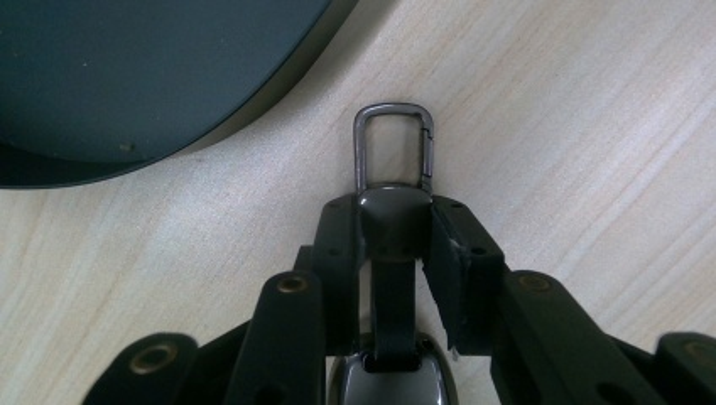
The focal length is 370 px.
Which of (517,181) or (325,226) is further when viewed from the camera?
(517,181)

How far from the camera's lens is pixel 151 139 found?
3.99 inches

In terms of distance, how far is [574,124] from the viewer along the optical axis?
103 mm

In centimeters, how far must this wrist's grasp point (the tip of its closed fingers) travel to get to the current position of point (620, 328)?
8.4

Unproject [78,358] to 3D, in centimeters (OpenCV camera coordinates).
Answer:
(-9.2, 5.1, 12.0)

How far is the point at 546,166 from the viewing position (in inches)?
4.16

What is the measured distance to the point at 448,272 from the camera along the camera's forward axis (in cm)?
7.7

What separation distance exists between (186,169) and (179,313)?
1.84 inches

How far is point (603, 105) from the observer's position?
0.102 meters

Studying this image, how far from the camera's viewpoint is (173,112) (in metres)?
0.100

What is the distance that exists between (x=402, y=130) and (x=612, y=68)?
0.195ft

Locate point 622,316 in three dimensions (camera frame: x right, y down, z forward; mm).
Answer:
(86, 37, 119)

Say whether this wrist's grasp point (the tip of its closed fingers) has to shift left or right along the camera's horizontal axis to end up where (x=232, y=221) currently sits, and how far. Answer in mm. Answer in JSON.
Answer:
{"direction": "left", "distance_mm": 47}

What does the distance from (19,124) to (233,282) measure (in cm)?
7.2

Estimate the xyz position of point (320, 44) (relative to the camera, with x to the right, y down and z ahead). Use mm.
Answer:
(-9, -38, 87)

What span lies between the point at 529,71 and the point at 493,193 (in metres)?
0.035

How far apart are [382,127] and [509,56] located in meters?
0.039

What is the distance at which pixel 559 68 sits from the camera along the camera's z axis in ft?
0.324

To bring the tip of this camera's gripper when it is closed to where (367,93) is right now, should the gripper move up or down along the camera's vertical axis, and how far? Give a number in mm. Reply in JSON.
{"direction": "up", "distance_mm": 37}

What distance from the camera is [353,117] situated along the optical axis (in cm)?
10.1

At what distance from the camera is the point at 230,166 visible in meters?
0.104

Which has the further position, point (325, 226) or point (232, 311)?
point (232, 311)

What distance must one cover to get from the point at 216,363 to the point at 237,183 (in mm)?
55

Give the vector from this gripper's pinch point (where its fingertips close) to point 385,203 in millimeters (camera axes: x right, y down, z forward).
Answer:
(-3, -7, -27)

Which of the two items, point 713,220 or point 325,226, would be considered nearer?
point 325,226
